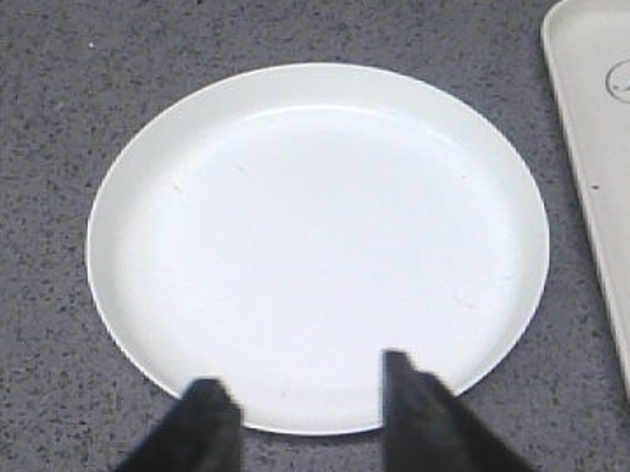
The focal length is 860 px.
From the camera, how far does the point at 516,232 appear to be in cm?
35.4

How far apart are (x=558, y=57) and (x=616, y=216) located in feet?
0.33

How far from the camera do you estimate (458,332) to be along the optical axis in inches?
13.16

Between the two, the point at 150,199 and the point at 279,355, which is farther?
the point at 150,199

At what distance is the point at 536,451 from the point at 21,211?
238mm

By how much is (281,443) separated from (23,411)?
98 mm

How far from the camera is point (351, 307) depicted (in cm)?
34.3

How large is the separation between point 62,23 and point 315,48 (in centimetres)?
13.6

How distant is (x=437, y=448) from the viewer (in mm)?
95

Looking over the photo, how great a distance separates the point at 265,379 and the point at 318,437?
30mm

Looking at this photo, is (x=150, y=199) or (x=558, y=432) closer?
(x=558, y=432)

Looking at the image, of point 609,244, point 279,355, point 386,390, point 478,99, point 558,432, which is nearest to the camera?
point 386,390

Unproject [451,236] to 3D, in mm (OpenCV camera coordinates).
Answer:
(58, 0, 363)

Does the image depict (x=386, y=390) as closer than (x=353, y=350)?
Yes

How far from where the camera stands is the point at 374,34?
0.45m

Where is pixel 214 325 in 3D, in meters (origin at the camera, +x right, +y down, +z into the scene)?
(-0.040, 0.036, 0.341)

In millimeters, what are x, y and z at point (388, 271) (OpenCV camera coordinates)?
(30, 14, 353)

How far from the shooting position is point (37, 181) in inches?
15.44

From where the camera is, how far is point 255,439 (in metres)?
0.31

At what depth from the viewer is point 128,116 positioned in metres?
0.42

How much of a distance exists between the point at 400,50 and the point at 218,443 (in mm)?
362

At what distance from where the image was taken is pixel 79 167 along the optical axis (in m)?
0.40

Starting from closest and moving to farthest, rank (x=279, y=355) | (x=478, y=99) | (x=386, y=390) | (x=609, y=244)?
(x=386, y=390) → (x=279, y=355) → (x=609, y=244) → (x=478, y=99)
